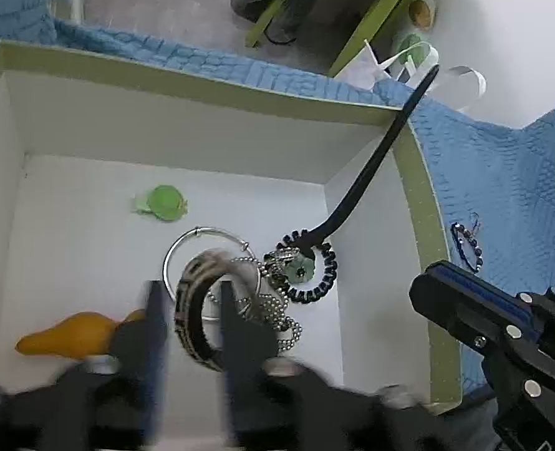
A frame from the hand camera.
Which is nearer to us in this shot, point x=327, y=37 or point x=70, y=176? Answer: Of point x=70, y=176 and point x=327, y=37, the one nearer the lens is point x=70, y=176.
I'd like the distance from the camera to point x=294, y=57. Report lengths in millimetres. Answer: The picture puts point x=294, y=57 at a depth of 989 millimeters.
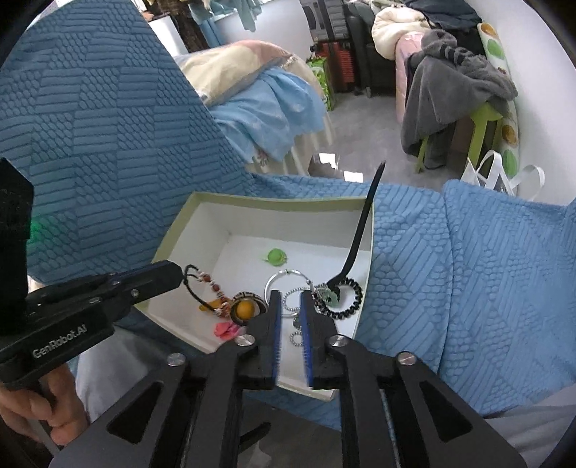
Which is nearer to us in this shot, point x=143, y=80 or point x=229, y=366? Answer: Of point x=229, y=366 and point x=143, y=80, the one nearer the lens is point x=229, y=366.
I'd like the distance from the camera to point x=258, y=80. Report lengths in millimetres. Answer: The picture puts point x=258, y=80 at a depth of 453 millimeters.
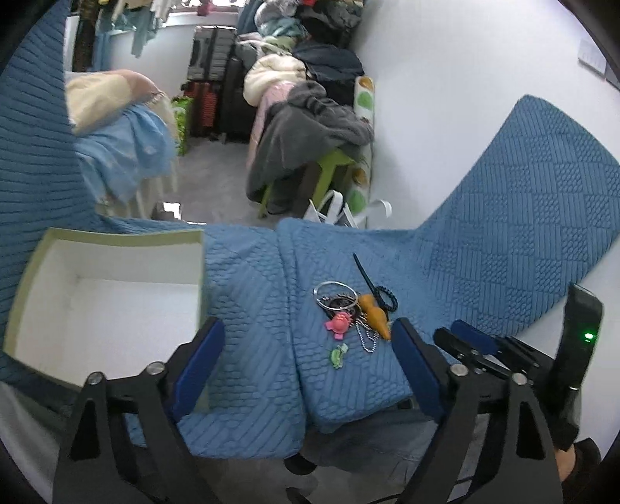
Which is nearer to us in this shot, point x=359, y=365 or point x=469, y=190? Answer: Of point x=469, y=190 and point x=359, y=365, the one nearer the lens is point x=359, y=365.
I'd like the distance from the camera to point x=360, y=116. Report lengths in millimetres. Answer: The picture puts point x=360, y=116 at a depth of 898 millimeters.
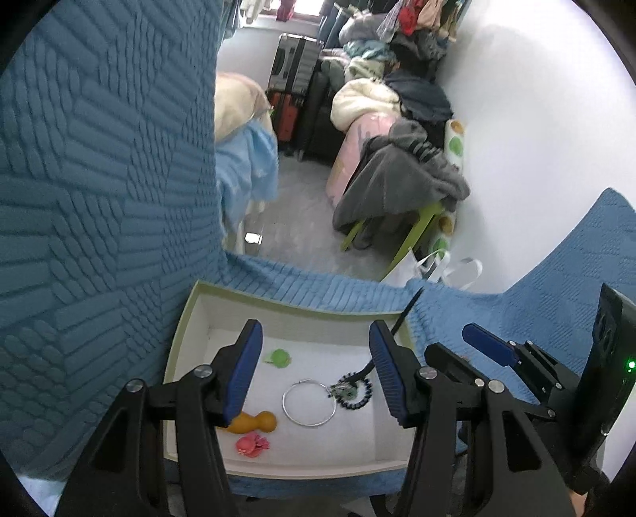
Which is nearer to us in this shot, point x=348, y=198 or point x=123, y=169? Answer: Of point x=123, y=169 and point x=348, y=198, the one nearer the lens is point x=123, y=169.
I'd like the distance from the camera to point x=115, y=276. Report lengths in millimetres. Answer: The picture puts point x=115, y=276 at a depth of 116 millimeters.
